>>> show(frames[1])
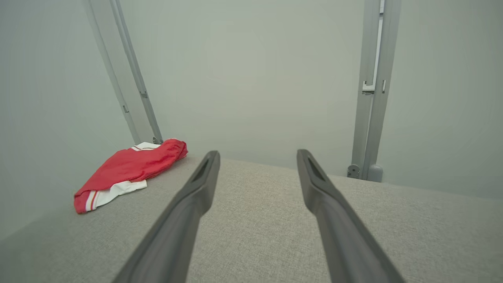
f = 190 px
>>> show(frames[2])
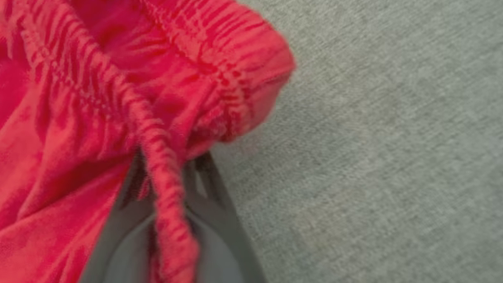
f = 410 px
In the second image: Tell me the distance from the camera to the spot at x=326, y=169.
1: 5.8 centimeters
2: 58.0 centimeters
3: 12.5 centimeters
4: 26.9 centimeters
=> 3
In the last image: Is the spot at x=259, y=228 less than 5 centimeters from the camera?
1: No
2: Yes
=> 1
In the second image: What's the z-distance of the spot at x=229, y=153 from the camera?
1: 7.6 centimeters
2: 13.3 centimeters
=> 2
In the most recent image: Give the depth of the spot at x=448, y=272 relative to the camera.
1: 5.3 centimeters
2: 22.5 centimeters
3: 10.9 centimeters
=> 3
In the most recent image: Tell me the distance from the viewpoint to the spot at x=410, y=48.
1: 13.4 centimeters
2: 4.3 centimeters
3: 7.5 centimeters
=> 1
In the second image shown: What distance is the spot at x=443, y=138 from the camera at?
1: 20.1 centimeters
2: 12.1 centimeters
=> 2
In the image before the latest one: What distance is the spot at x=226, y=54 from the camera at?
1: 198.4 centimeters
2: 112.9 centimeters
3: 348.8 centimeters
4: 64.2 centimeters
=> 4
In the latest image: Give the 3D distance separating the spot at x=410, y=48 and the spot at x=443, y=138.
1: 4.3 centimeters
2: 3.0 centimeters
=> 2
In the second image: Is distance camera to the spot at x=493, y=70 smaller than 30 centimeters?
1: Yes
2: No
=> 1
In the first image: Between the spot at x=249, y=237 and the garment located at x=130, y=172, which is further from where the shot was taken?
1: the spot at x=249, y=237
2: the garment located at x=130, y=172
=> 2
